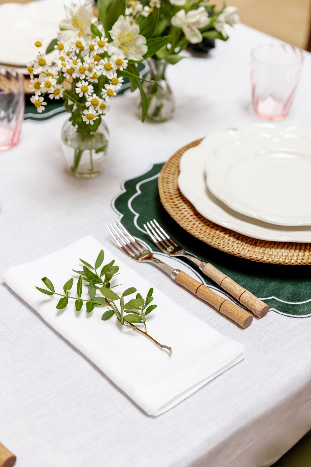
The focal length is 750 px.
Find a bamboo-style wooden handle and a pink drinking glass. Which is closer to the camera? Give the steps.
Bamboo-style wooden handle: pixel (215, 300), depth ~ 68.0 cm
Pink drinking glass: pixel (275, 79), depth ~ 94.5 cm
Depths: 68.0 < 94.5
Closer: bamboo-style wooden handle
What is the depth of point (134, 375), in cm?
60.7
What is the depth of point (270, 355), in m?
0.646
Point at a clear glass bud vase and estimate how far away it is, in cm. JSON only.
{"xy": [158, 92], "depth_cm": 93.4}
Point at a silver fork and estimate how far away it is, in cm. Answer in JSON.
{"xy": [176, 274], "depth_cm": 70.8}
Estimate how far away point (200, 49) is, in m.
1.117
